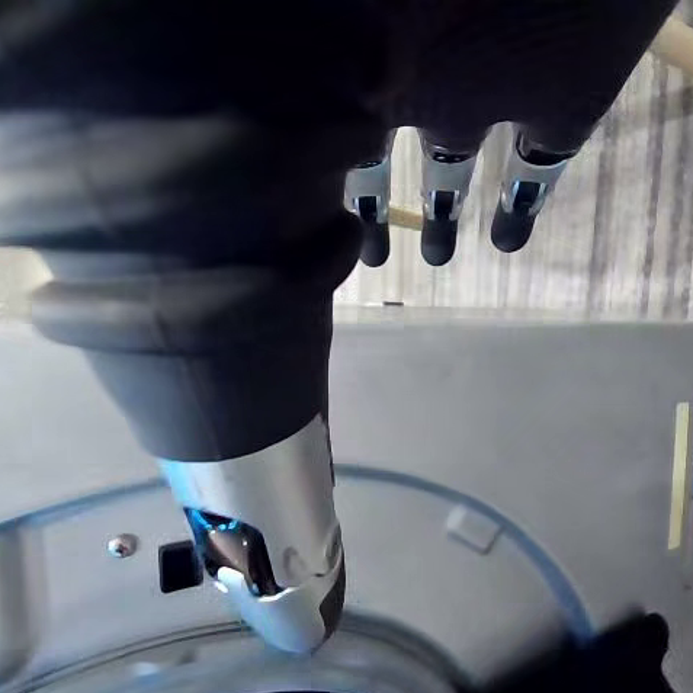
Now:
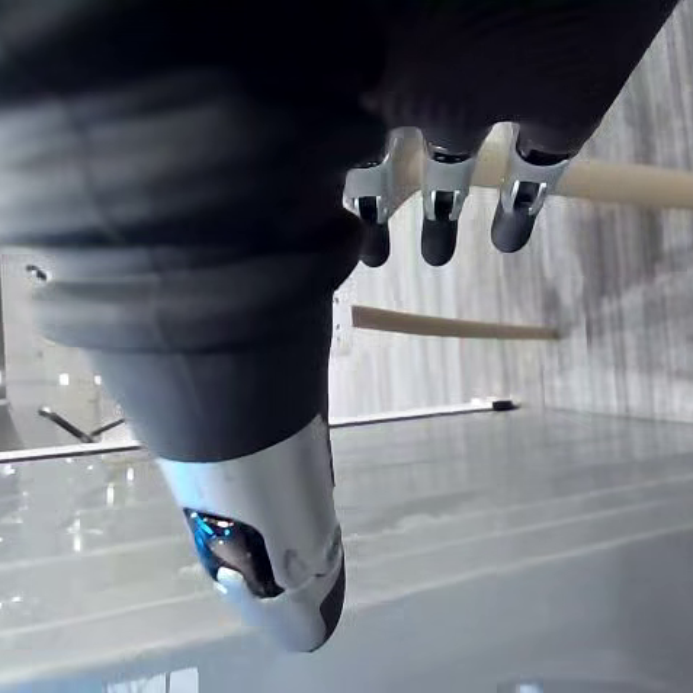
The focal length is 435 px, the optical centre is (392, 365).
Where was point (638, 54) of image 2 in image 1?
on the gripper
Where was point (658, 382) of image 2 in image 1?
[535, 275]
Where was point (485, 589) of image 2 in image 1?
hidden
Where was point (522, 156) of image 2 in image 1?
on the gripper
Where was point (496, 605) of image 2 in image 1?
hidden
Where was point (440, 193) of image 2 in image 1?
on the gripper
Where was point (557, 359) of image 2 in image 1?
hidden
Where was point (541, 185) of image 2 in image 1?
on the gripper
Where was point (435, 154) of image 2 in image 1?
on the gripper
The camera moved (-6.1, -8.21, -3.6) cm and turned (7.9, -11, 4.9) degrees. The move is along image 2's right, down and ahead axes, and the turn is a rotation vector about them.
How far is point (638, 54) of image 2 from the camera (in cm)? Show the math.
In image 1: it moves with the camera, so can't triangulate
Depth by eye ≈ 6.5 cm
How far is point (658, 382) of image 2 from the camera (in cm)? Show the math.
In image 1: (535, 275)
Lens distortion: small
Without the rotation = (535, 275) rotated by (-7.9, 11, -4.9) degrees = (624, 315)
Shift in y = 315 - 382 = -67 px
Pixels from centre = 315 - 365 = -50 px
Depth = (focal length * move down - pixels from centre * move ahead) / shift = (435 * (-8.21) - (-50) * (-3.6)) / (-67) = (-3571.35 - 180) / (-67) = -3751.35 / (-67) = 56.0 cm
